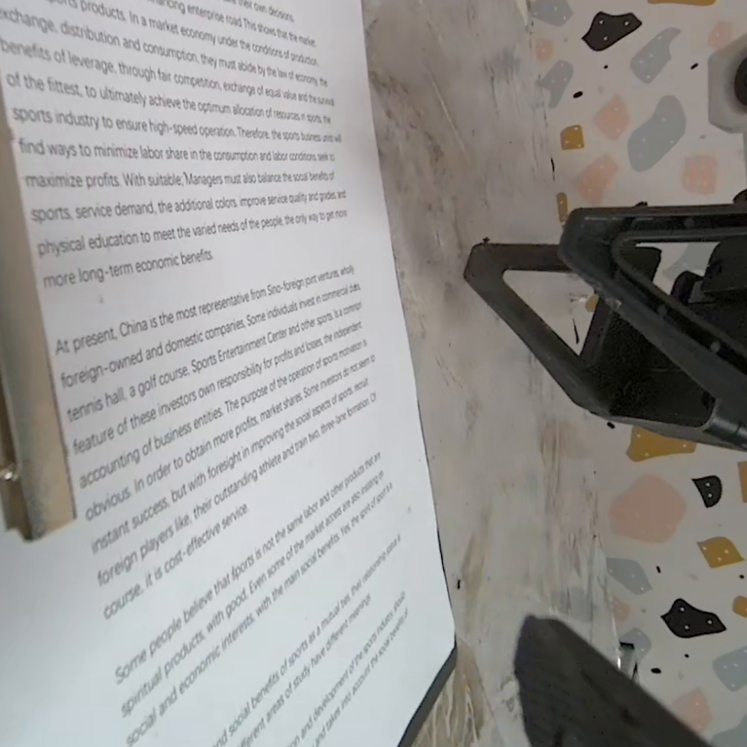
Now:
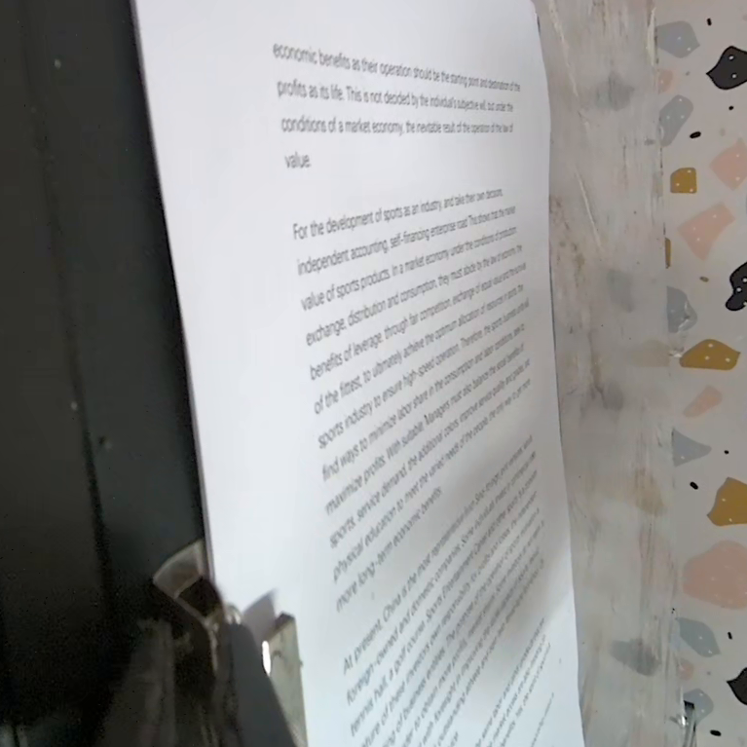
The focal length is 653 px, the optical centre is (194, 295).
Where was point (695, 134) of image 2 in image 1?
[578, 94]
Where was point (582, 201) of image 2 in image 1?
[437, 100]
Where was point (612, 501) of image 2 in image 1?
[496, 389]
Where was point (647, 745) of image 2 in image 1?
hidden
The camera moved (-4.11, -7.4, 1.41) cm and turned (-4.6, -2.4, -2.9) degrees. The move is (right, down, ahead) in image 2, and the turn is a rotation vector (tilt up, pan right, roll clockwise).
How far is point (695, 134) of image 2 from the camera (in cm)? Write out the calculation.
Match in image 1: (578, 94)
Lens distortion: small, but non-square pixels can throw off triangulation
Depth by eye ≈ 56.8 cm
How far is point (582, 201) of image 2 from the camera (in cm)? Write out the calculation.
Match in image 1: (437, 100)
Lens distortion: small, but non-square pixels can throw off triangulation
Depth by eye ≈ 32.0 cm
